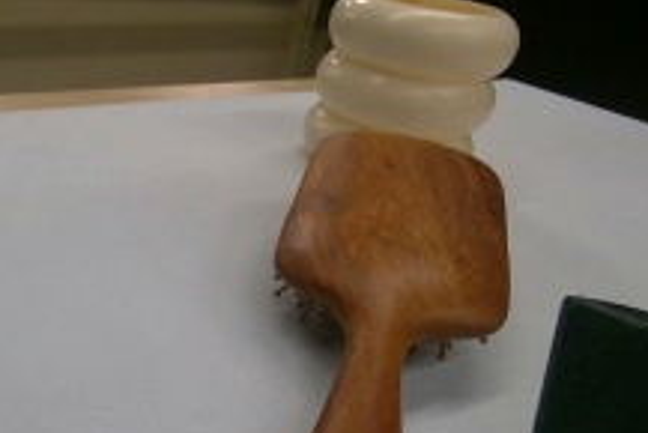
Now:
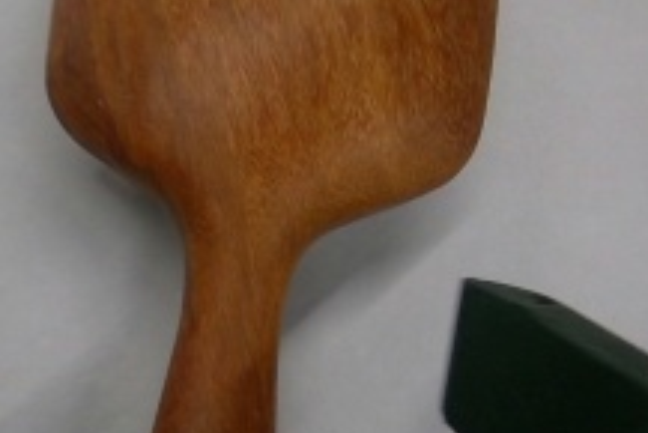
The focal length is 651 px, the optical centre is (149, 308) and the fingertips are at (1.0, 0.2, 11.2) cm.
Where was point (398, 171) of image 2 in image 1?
[467, 309]
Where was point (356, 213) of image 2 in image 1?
[440, 328]
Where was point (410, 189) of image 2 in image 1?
[473, 326]
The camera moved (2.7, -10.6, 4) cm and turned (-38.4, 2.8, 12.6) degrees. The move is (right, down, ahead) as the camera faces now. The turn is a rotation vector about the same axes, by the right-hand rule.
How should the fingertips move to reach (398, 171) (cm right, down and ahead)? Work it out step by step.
Same point in image 1: (467, 309)
Lens distortion: small
With the camera's turn undone = (467, 309) rotated by (38.4, -2.8, -12.6) degrees = (454, -296)
Shift in y = -296 - 171 = -467 px
Pixels from centre = -296 - 308 = -604 px
Depth = (focal length × move down - pixels from centre × move ahead) / shift = (651 × (-10.6) - (-604) × 4) / (-467) = (-6900.6 - (-2416)) / (-467) = -4484.6 / (-467) = 9.6 cm
Right of the camera = (x - centre x) × depth / focal length = (398 - 149) × 9.6 / 651 = 3.7 cm
Down from the camera = (y - centre y) × depth / focal length = (171 - 308) × 9.6 / 651 = -2.0 cm
Offset = (right, down, depth) - fingertips = (3.7, -2.0, 9.6) - (1.0, 0.2, 11.2) = (2.7, -2.2, -1.6) cm
Between the fingers? no
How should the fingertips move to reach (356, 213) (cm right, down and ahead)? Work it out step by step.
Same point in image 1: (440, 328)
Lens distortion: small
With the camera's turn undone = (440, 328) rotated by (38.4, -2.8, -12.6) degrees = (418, -255)
Shift in y = -255 - 213 = -468 px
Pixels from centre = -255 - 308 = -563 px
Depth = (focal length × move down - pixels from centre × move ahead) / shift = (651 × (-10.6) - (-563) × 4) / (-468) = (-6900.6 - (-2252)) / (-468) = -4648.6 / (-468) = 9.9 cm
Right of the camera = (x - centre x) × depth / focal length = (356 - 149) × 9.9 / 651 = 3.1 cm
Down from the camera = (y - centre y) × depth / focal length = (213 - 308) × 9.9 / 651 = -1.4 cm
Offset = (right, down, depth) - fingertips = (3.1, -1.4, 9.9) - (1.0, 0.2, 11.2) = (2.1, -1.6, -1.3) cm
Between the fingers? no
